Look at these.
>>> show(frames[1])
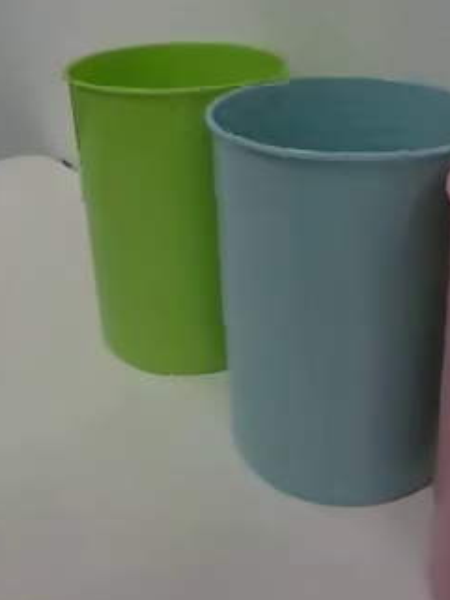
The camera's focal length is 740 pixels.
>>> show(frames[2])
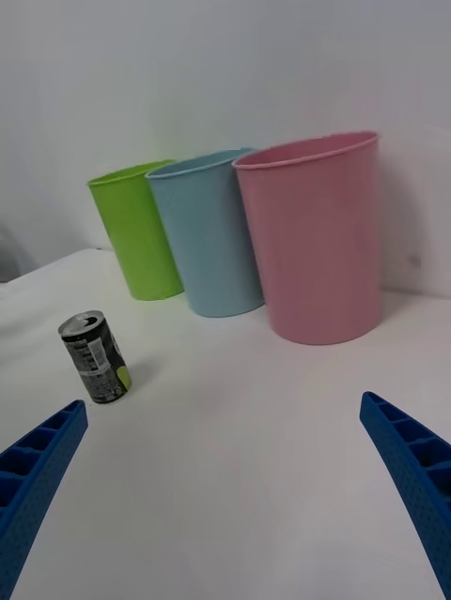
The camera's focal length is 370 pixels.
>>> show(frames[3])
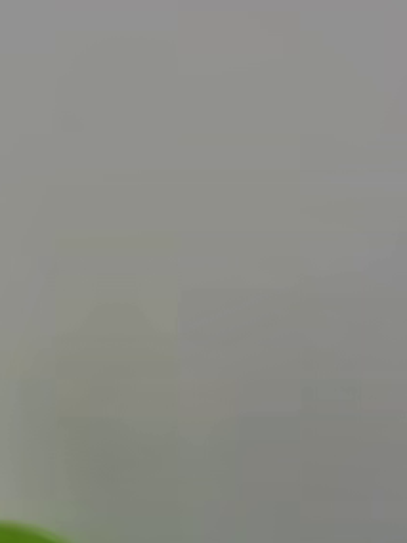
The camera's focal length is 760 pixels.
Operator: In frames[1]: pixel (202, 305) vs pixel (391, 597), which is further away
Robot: Of the pair pixel (202, 305) and pixel (391, 597), the one farther out is pixel (202, 305).
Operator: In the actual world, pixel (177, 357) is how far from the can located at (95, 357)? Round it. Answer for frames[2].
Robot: The segment joining pixel (177, 357) and the can located at (95, 357) has a length of 12 cm.
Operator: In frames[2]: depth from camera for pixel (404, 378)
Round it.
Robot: The range from the camera to pixel (404, 378) is 37 cm.
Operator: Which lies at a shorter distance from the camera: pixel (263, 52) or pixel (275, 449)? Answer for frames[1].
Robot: Between pixel (275, 449) and pixel (263, 52), the nearer to the camera turns out to be pixel (275, 449).
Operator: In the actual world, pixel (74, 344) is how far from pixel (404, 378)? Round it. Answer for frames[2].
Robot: The distance of pixel (74, 344) from pixel (404, 378) is about 35 cm.
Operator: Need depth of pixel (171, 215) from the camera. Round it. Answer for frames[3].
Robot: Pixel (171, 215) appears at a camera distance of 32 cm.
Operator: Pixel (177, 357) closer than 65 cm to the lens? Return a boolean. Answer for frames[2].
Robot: True
